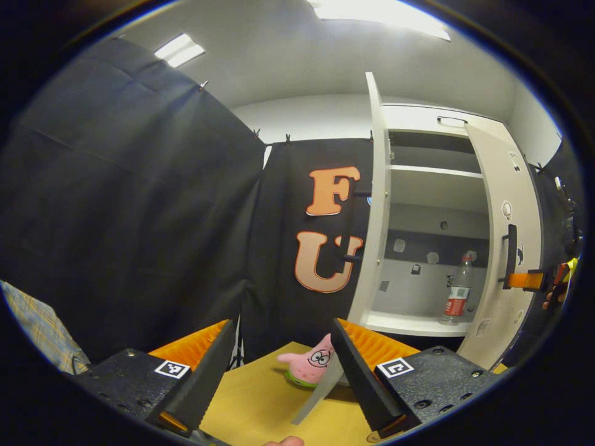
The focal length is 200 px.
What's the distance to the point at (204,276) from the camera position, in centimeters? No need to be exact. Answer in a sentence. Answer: In this image, the depth of the point at (204,276) is roughly 78 cm.
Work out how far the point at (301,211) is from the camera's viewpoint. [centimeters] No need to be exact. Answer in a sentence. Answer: From the lens, the point at (301,211) is about 106 cm away.
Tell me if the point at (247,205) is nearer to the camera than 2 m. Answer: yes
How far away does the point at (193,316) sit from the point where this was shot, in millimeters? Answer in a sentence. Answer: Relative to the camera, the point at (193,316) sits at a depth of 686 mm.
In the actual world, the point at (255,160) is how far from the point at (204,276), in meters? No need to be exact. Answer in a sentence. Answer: The estimated distance from the point at (204,276) to the point at (255,160) is 0.83 m.
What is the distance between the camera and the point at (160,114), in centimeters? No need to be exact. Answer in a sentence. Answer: The point at (160,114) sits 49 cm from the camera.
